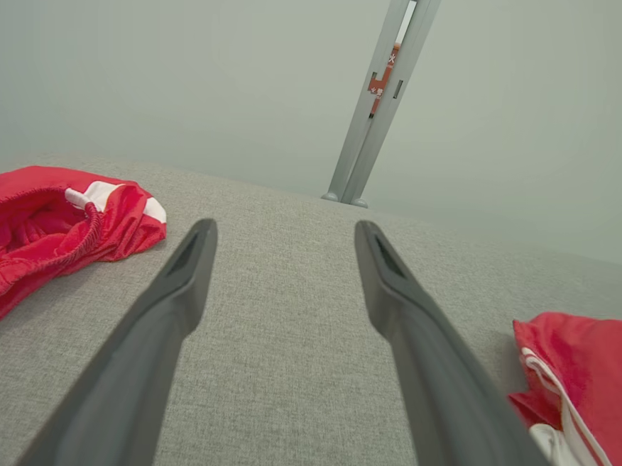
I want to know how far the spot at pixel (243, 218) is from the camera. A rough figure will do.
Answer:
14 in
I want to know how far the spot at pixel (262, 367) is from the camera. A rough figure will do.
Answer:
9 in
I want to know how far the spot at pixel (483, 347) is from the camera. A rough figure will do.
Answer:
11 in
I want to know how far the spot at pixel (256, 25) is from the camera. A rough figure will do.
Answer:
23 in
